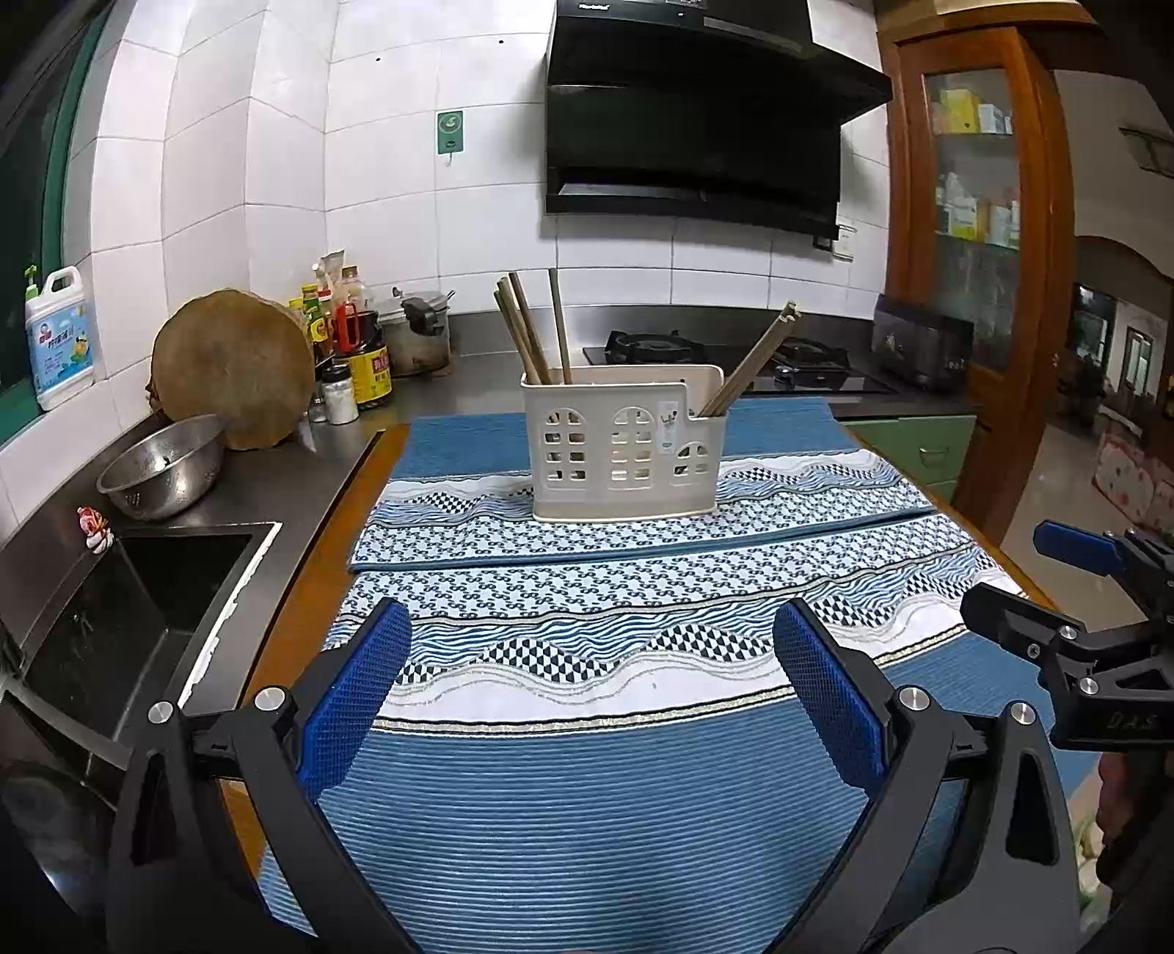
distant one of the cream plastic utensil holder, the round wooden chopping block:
the round wooden chopping block
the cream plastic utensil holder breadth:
188 millimeters
